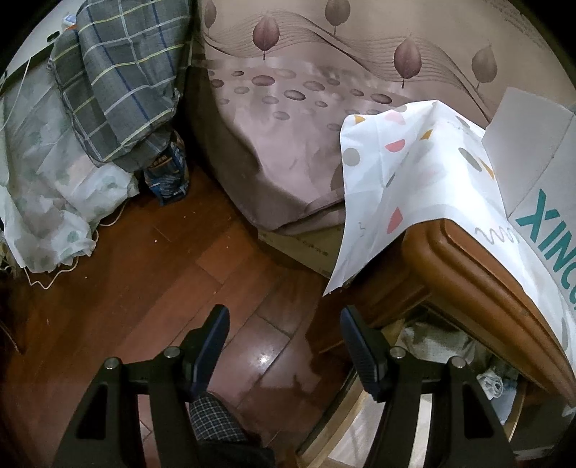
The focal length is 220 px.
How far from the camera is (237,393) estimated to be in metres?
0.436

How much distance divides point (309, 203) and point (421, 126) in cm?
26.4

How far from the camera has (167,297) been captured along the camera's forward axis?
1.801 feet

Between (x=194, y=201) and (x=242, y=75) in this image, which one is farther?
(x=194, y=201)

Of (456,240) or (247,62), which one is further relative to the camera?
(247,62)

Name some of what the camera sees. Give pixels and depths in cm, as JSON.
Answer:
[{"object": "drawer", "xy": [450, 346], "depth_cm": 22.1}]

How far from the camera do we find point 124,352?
0.445m

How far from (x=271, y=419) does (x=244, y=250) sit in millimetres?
476

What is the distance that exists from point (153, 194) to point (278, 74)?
67.1 centimetres

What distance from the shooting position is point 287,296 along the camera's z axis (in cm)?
58.5

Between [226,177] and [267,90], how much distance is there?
32.2cm

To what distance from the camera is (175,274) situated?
0.590m

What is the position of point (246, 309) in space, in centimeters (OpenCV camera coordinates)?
(-10.1, 15.8, 55.5)

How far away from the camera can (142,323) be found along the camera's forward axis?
0.498m

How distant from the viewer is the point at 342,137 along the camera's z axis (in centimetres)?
34.3

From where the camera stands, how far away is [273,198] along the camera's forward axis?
0.482 meters

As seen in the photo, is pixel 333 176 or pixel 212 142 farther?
pixel 212 142

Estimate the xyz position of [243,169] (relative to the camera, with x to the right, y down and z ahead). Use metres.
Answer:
(-0.105, -0.198, 0.525)
